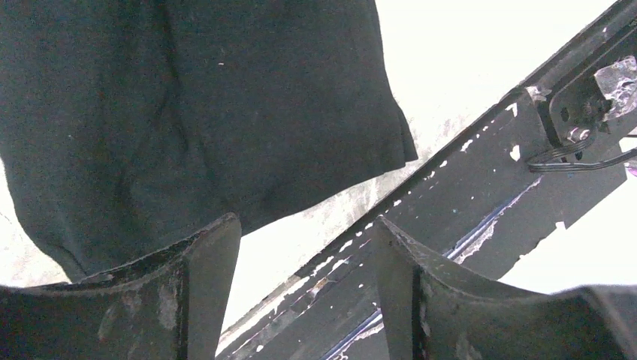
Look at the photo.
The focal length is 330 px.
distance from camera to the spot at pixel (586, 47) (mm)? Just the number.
218
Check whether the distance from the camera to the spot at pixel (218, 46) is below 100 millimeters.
No
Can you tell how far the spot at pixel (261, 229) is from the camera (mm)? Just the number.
190
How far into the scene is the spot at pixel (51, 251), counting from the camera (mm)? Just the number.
153
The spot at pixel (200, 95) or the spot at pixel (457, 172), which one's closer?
spot at pixel (200, 95)
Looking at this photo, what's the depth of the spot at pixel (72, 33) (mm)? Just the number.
139
